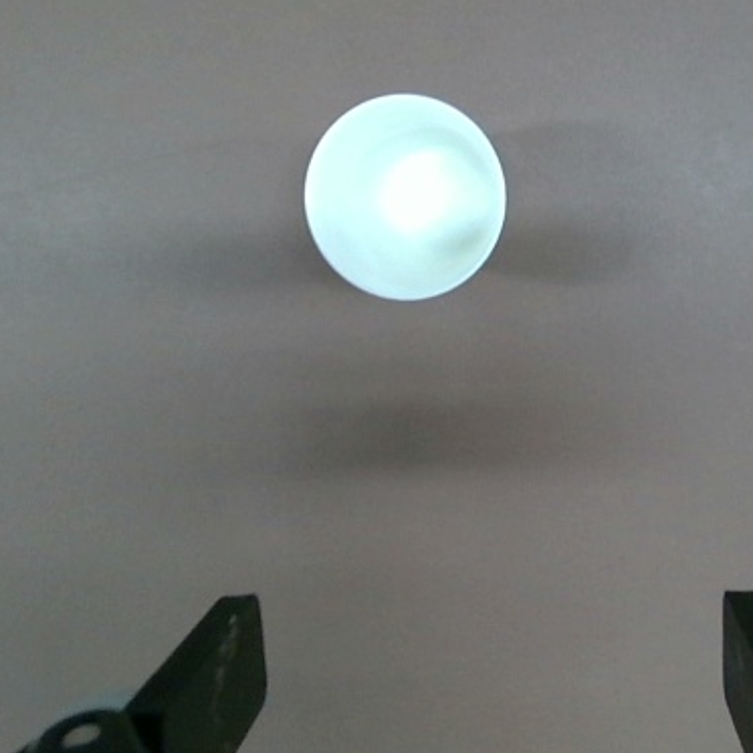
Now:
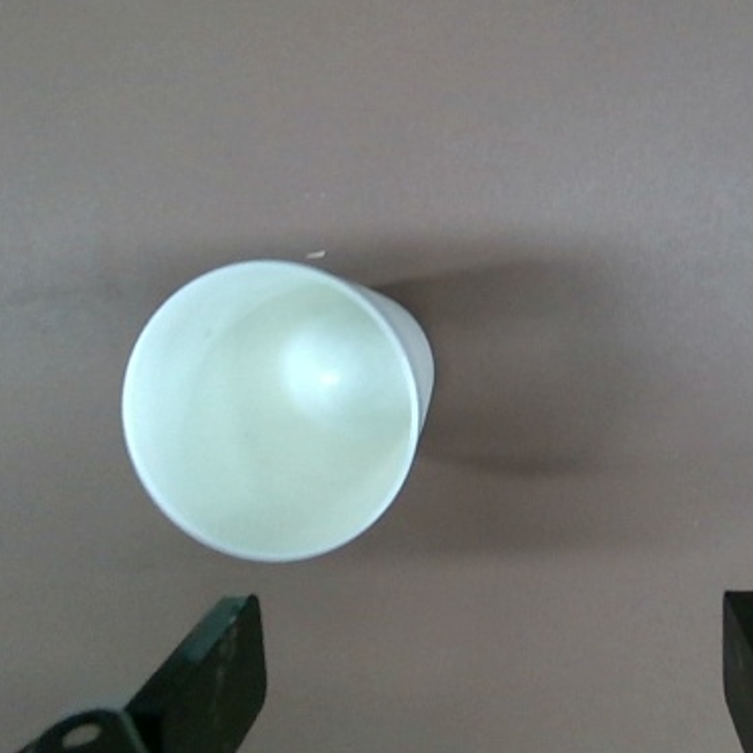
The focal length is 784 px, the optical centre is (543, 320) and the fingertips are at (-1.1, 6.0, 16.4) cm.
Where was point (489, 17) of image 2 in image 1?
out of view
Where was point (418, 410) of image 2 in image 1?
[496, 222]
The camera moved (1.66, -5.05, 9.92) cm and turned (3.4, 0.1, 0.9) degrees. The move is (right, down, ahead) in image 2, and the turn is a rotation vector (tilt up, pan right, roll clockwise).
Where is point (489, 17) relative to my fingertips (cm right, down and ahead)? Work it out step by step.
Match in image 1: out of view, so can't triangulate
Depth by eye ≈ 26.5 cm
Right of the camera = (x − centre x) × depth / focal length = (489 − 543) × 26.5 / 784 = -1.8 cm
Down from the camera = (y − centre y) × depth / focal length = (17 − 320) × 26.5 / 784 = -10.2 cm
Offset = (right, down, depth) − fingertips = (-1.8, -10.2, 26.5) − (-1.1, 6.0, 16.4) = (-0.7, -16.2, 10.1) cm
Would closing now pinch that exact spot? no
